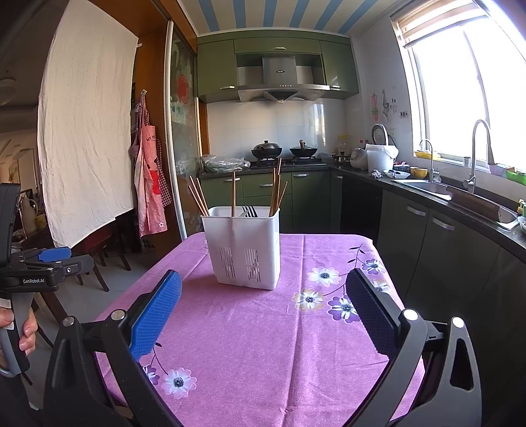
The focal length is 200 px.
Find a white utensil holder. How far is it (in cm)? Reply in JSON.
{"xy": [243, 246], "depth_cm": 36.5}
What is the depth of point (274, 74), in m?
1.754
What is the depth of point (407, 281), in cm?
80.6
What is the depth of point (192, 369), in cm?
21.5
